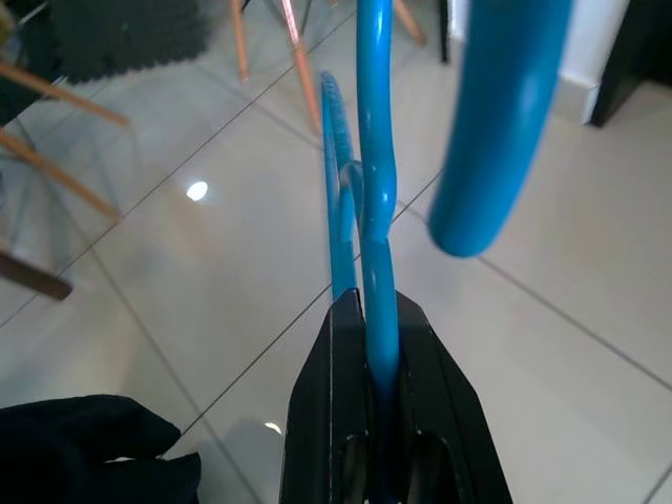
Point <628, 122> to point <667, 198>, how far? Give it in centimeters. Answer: Approximately 18.4 cm
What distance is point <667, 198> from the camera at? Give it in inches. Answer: Approximately 32.6 in
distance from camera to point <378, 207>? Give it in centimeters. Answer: Approximately 8.1 cm
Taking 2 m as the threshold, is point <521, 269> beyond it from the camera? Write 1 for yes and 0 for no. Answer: 0
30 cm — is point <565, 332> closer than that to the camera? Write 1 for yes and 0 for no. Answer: 0
